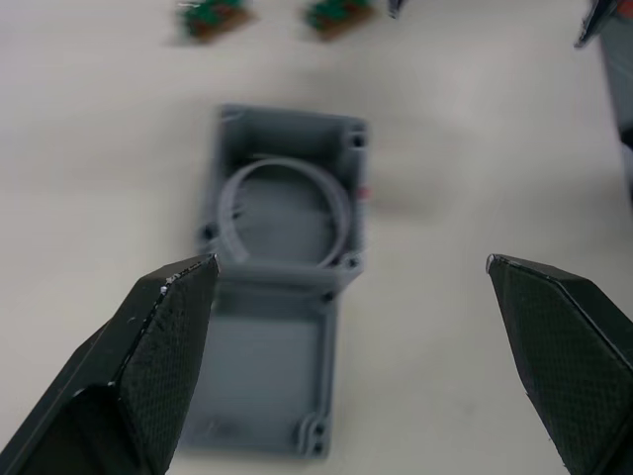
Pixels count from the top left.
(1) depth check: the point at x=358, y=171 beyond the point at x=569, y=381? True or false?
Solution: true
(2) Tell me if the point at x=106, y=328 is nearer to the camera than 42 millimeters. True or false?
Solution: false
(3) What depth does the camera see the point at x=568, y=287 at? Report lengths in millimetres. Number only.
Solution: 73
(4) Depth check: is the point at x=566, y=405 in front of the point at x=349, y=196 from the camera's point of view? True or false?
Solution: true
